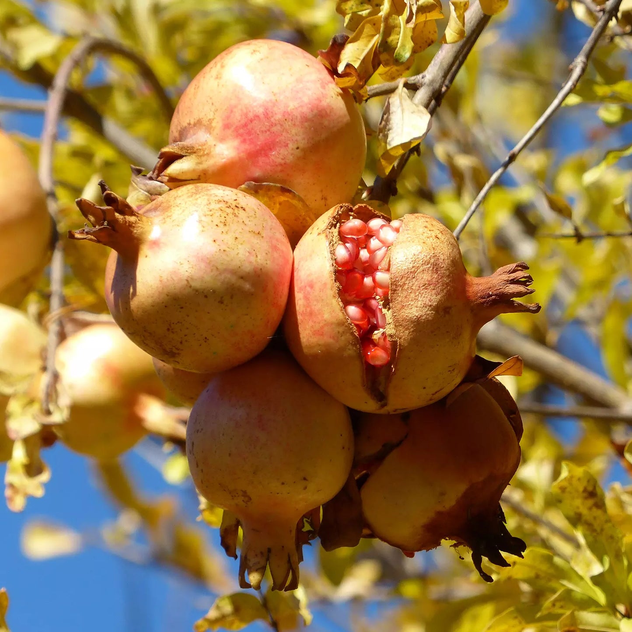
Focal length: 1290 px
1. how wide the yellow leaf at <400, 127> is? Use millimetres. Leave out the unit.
19
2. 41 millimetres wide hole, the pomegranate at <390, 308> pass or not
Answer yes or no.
No.
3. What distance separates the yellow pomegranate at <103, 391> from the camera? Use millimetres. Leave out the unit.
677
